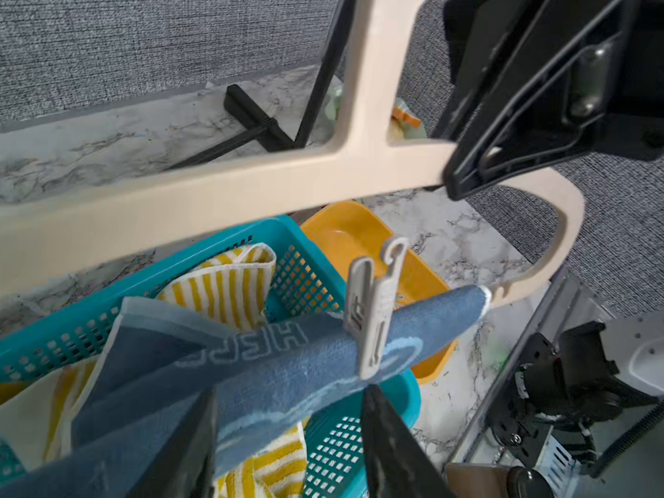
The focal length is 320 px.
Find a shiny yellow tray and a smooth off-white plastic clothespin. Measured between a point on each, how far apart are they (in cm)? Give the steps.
Shiny yellow tray: pixel (343, 235), depth ~ 52.6 cm
Smooth off-white plastic clothespin: pixel (370, 318), depth ~ 13.5 cm
Gap across the image ~ 6.1 cm
Depth gap = 52.6 - 13.5 = 39.1 cm
Total distance = sqrt(gap across the image**2 + depth gap**2) = sqrt(6.1**2 + 39.1**2) = 39.6 cm
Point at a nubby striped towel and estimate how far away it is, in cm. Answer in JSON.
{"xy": [214, 284], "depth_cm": 33.5}
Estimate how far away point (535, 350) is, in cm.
50.8
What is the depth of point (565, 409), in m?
0.41
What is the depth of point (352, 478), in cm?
6.9
